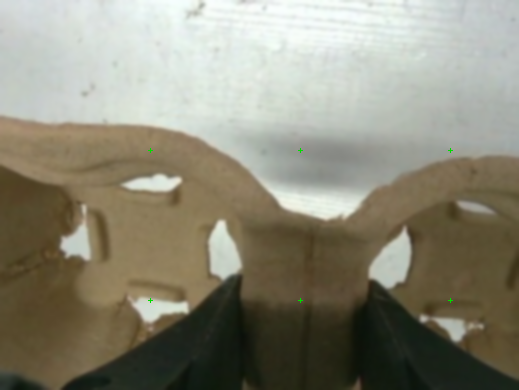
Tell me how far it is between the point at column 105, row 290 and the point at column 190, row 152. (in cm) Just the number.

8.5

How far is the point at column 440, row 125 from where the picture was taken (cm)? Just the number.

26.1

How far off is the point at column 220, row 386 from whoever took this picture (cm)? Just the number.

10.0

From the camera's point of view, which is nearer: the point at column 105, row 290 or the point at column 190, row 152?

point at column 190, row 152

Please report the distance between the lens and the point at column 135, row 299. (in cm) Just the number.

17.7

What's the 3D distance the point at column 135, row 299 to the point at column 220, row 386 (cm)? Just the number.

8.4

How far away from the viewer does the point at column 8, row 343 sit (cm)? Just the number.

15.7

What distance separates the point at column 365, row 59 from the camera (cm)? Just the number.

26.3

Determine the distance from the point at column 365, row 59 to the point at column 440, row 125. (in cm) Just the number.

5.2

